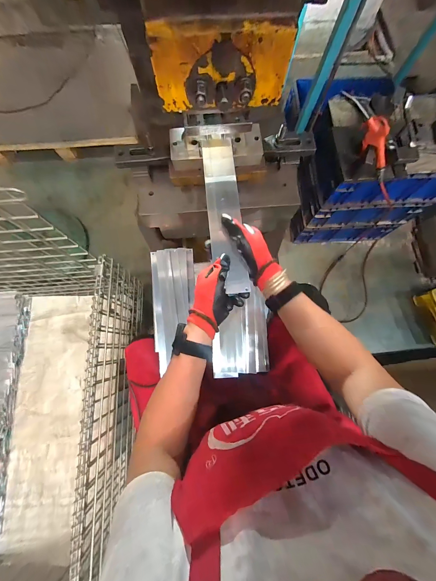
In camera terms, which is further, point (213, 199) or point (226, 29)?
point (213, 199)

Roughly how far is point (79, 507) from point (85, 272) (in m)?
0.646

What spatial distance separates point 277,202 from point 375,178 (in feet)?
1.308

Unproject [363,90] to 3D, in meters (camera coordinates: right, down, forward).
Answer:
(0.472, -0.651, 0.780)

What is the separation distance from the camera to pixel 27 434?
35.20 inches

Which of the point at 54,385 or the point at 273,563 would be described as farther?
the point at 54,385

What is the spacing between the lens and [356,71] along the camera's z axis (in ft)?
4.650

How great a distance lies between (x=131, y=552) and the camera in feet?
0.675

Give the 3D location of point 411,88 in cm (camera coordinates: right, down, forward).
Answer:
(116.9, -122.3, 144.9)

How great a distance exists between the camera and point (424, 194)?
2.869 feet

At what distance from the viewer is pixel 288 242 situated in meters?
1.246

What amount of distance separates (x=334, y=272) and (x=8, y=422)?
149.5cm

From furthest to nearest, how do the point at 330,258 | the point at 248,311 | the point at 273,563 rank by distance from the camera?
the point at 330,258, the point at 248,311, the point at 273,563

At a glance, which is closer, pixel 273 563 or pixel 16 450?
pixel 273 563

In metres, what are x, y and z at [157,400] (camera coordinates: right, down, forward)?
(-0.086, 0.158, 0.343)

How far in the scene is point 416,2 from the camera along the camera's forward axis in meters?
1.494

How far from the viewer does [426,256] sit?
1171mm

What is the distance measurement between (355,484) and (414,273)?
1.333 metres

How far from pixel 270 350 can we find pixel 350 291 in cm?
80.2

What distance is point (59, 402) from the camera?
934 millimetres

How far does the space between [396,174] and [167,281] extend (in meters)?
0.794

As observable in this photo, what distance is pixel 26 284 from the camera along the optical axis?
911 mm

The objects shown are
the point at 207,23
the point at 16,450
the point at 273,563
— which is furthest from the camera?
the point at 16,450
